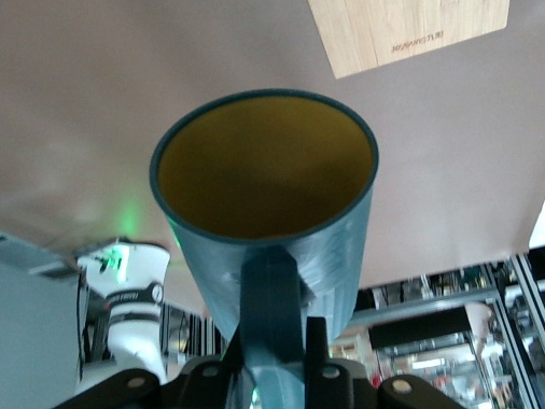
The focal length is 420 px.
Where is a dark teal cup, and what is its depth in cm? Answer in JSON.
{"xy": [263, 175], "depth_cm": 18.7}
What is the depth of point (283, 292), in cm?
11.7
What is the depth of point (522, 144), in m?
0.835
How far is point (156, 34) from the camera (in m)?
0.518
